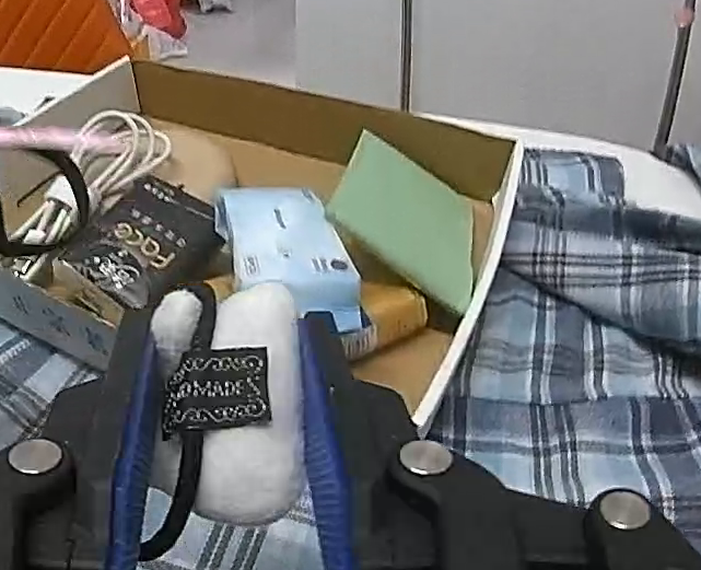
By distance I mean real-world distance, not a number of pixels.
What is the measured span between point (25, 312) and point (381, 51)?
1265mm

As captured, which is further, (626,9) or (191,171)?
(626,9)

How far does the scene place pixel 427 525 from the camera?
0.258 feet

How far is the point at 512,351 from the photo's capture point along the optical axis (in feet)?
0.917

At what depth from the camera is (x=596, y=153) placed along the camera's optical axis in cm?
42.3

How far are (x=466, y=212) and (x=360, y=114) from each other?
76mm

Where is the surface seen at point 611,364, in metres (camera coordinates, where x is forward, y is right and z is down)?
(0.272, 0.112, 0.037)

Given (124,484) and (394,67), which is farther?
(394,67)

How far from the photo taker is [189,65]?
2.336 meters

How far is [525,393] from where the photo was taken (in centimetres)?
26.3

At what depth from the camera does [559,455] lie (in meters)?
0.238

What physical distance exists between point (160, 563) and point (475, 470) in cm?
14.7

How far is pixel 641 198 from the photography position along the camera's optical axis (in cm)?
38.1

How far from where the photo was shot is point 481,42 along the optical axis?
131.3 centimetres

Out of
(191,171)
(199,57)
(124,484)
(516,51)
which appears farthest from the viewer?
(199,57)

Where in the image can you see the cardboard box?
[474, 302]

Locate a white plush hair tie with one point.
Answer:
[238, 433]

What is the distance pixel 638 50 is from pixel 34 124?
124.5 cm

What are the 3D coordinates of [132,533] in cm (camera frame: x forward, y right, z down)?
(7.7, -2.5, 3.2)
